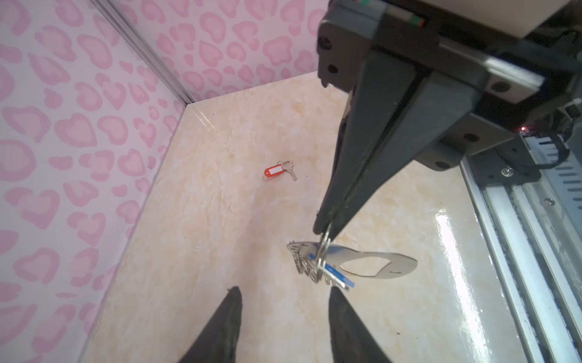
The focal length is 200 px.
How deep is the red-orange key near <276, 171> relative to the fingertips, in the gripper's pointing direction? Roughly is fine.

Around 344 millimetres.

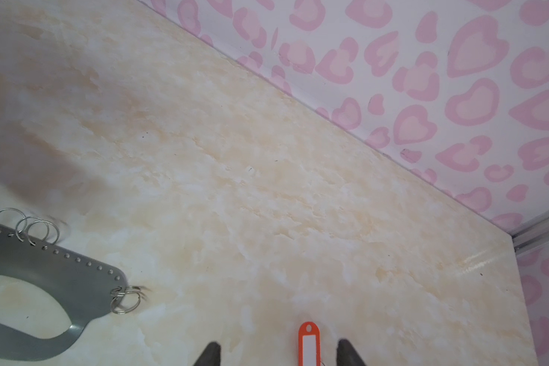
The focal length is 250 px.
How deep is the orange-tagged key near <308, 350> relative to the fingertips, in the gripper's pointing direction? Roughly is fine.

Around 98 millimetres.

